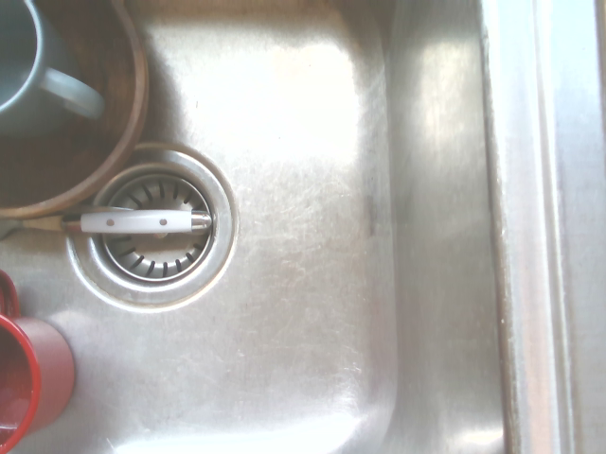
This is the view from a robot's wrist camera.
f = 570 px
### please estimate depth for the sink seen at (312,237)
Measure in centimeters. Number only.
39.8

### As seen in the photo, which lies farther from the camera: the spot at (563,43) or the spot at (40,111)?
spot at (40,111)

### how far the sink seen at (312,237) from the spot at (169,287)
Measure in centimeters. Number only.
10.4

